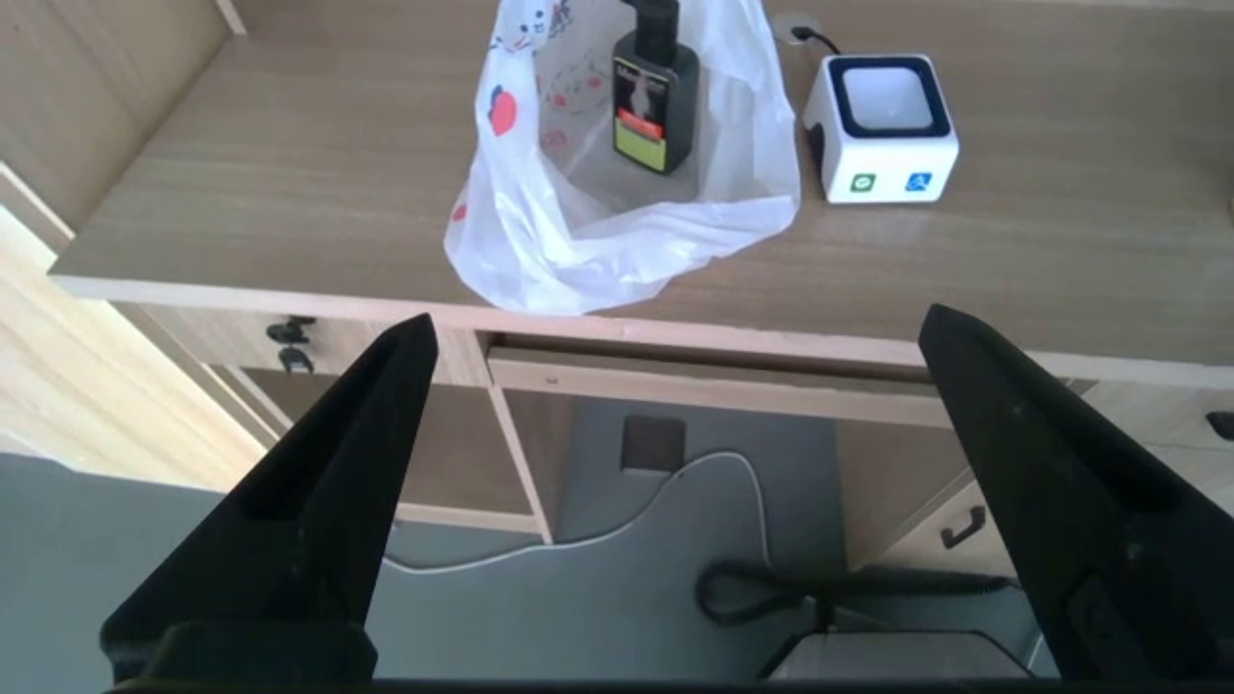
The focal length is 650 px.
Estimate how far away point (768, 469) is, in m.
1.17
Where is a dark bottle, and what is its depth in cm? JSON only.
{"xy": [652, 60], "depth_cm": 47.3}
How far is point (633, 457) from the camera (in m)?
1.19
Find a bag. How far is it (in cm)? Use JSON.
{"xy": [575, 230], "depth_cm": 37.5}
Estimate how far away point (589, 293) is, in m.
0.41
